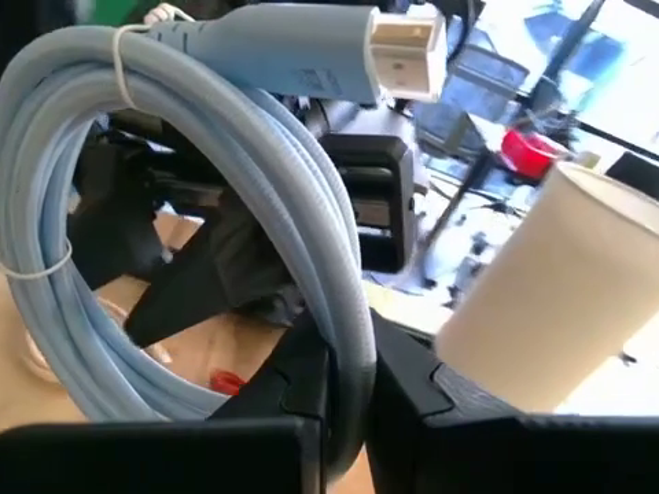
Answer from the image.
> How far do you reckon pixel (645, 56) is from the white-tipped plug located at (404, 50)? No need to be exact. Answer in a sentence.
The real-world distance between pixel (645, 56) and the white-tipped plug located at (404, 50) is approximately 168 in.
